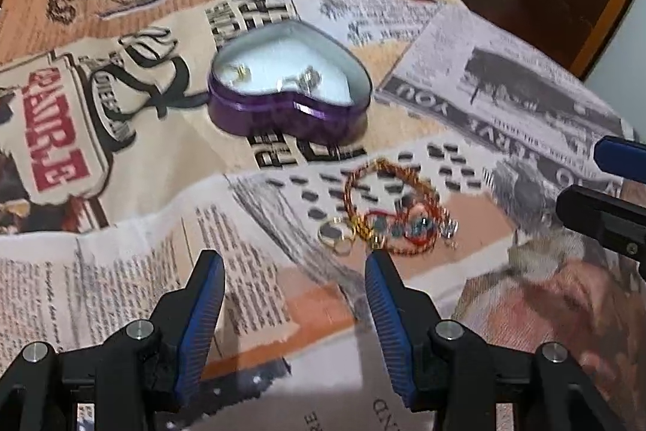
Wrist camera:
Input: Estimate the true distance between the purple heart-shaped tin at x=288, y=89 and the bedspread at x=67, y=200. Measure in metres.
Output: 0.151 metres
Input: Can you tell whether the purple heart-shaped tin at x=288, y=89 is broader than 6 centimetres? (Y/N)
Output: Y
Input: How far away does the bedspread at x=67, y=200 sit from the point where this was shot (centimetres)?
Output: 19.4 centimetres
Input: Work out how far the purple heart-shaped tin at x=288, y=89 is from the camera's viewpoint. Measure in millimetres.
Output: 205 millimetres
